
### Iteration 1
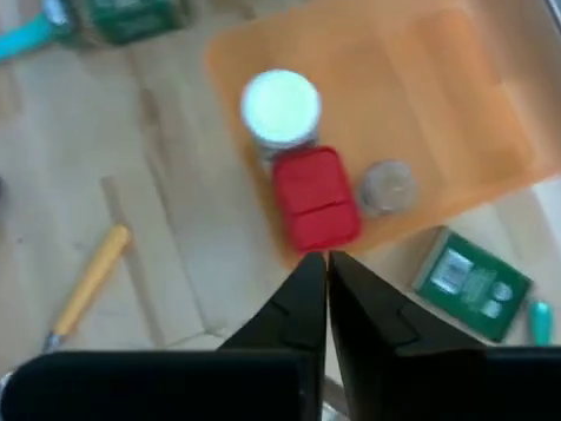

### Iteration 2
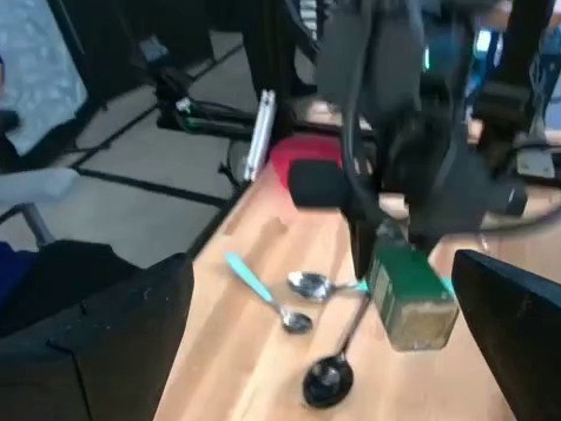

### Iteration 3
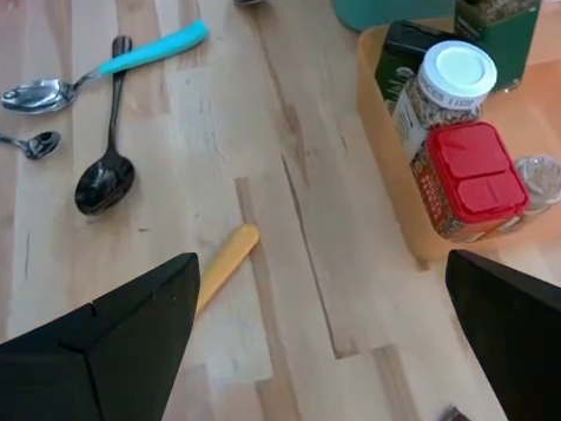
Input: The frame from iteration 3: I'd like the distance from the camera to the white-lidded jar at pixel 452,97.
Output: 21.8 centimetres
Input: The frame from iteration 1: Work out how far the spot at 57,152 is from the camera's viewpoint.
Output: 33.8 centimetres
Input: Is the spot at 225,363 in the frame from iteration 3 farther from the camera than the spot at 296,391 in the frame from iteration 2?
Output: nope
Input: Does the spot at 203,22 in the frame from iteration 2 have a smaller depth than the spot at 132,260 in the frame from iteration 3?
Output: nope
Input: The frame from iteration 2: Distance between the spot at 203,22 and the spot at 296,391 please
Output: 365.4 centimetres
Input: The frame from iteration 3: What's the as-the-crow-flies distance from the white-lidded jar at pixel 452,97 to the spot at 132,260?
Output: 24.9 centimetres
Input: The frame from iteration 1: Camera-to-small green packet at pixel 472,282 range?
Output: 29.0 centimetres
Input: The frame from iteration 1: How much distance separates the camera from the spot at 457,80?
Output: 34.0 centimetres
